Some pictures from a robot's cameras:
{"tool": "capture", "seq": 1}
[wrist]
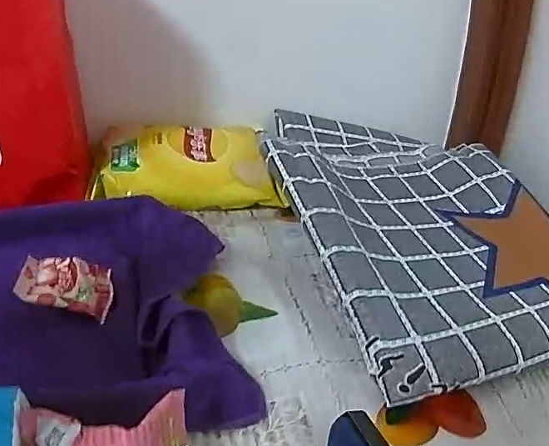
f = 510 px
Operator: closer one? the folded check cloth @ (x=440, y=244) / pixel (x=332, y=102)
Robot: the folded check cloth @ (x=440, y=244)
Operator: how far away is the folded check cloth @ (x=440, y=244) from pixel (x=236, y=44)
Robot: ~0.279 m
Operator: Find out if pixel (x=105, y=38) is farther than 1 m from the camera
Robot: no
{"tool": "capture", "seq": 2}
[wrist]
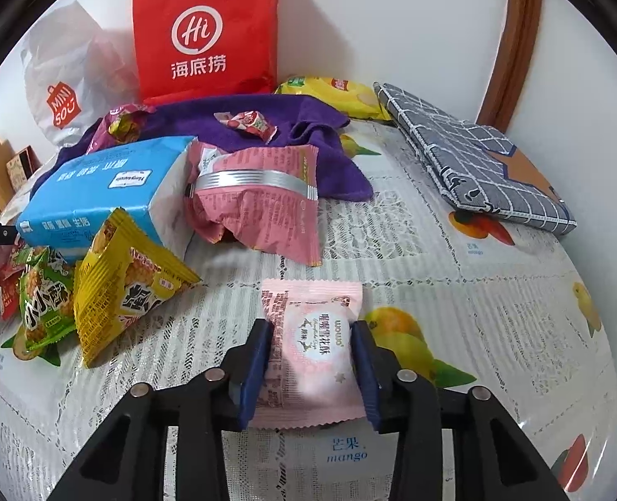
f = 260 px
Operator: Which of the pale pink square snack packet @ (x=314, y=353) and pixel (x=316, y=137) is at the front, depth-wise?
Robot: the pale pink square snack packet @ (x=314, y=353)
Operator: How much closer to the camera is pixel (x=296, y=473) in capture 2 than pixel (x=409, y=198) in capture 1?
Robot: 0.427 m
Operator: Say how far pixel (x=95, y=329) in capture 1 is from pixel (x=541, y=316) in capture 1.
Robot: ~0.339 m
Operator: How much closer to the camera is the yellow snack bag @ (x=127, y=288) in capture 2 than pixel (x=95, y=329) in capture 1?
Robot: 0.242 m
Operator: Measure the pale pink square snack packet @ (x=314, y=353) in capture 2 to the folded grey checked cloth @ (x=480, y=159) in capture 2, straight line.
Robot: ~0.339 m
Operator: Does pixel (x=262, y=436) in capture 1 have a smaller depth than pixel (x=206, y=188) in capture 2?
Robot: no
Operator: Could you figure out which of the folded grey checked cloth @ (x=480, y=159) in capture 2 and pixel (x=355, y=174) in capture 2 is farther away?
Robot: the folded grey checked cloth @ (x=480, y=159) in capture 2
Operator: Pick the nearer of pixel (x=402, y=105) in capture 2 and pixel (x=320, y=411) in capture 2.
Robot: pixel (x=320, y=411) in capture 2
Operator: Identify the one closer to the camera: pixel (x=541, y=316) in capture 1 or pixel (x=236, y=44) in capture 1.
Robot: pixel (x=541, y=316) in capture 1
